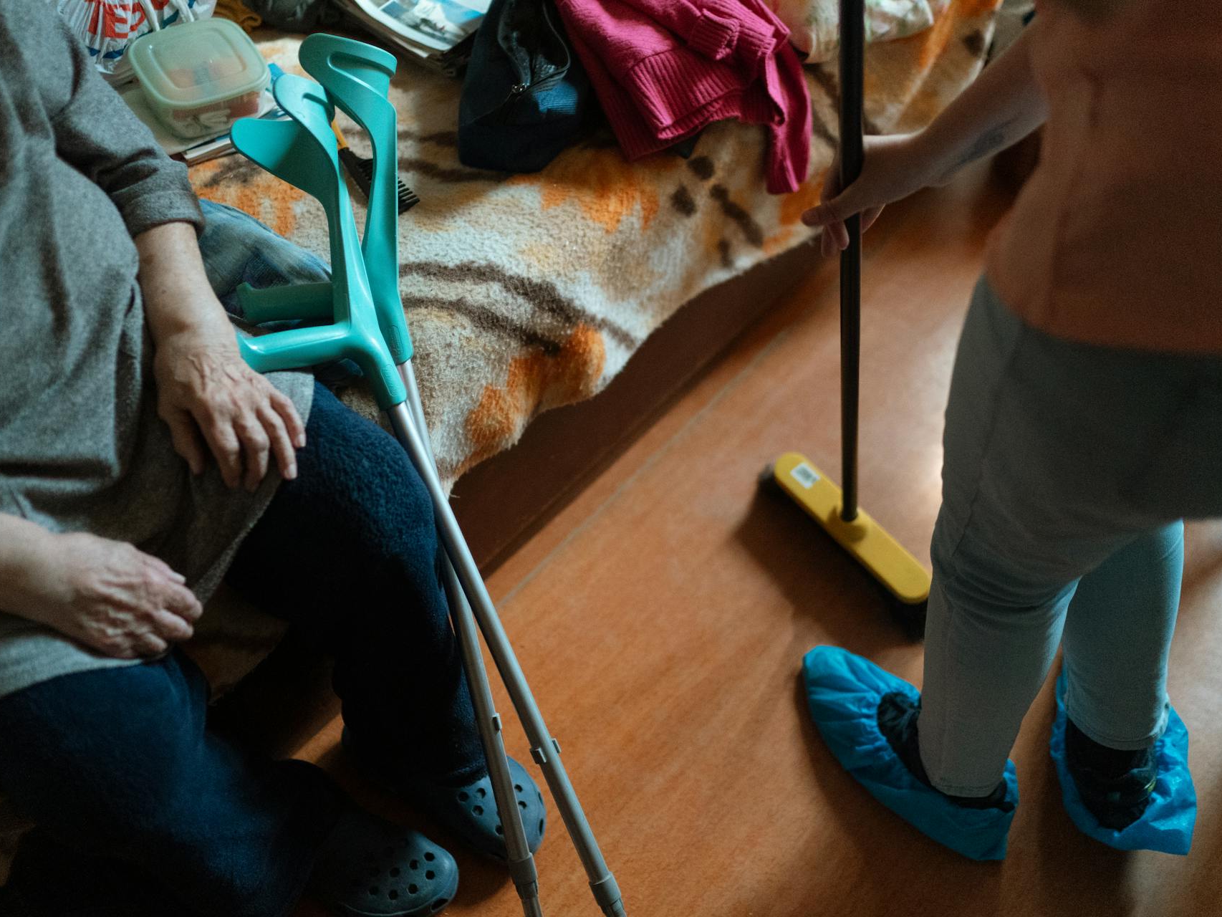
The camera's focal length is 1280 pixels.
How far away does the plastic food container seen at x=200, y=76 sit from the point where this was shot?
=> 1.47 meters
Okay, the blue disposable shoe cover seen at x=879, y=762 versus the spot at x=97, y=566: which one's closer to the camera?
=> the spot at x=97, y=566
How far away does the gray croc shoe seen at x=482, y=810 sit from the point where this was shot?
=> 1.29 meters
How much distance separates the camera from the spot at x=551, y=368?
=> 1.39 meters
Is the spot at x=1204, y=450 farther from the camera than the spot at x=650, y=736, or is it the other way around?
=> the spot at x=650, y=736
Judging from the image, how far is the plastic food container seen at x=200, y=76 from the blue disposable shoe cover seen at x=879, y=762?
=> 1.08 meters
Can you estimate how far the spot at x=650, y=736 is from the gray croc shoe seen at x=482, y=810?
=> 0.22 meters
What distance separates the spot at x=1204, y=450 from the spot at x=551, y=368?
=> 0.72 meters
